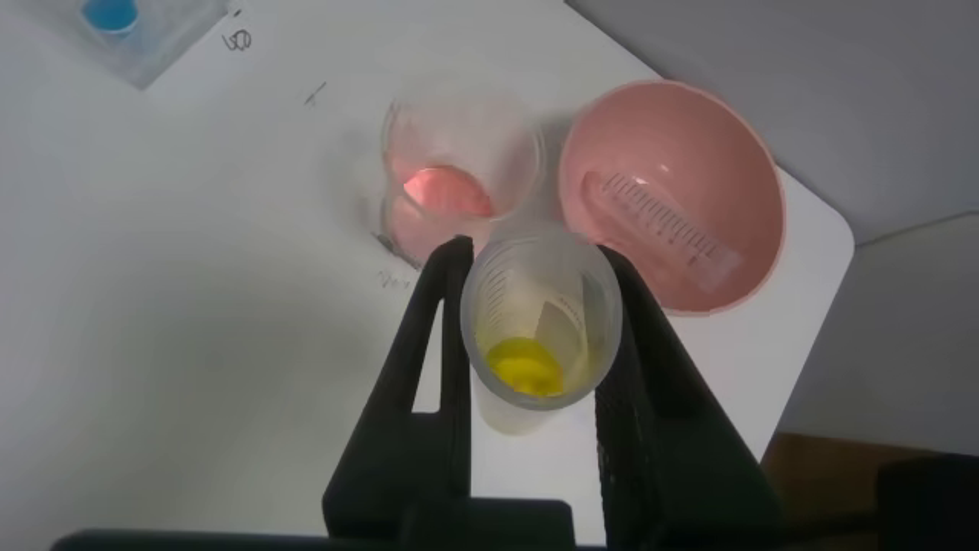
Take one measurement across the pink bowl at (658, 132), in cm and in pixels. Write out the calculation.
Physical size ~ 14.7 cm
Opposite edges: (584, 111), (769, 271)
Size in the image = sqrt((769 - 584)**2 + (271 - 111)**2) = 245 px
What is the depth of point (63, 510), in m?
0.264
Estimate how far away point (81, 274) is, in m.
0.289
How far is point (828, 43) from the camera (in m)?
0.309
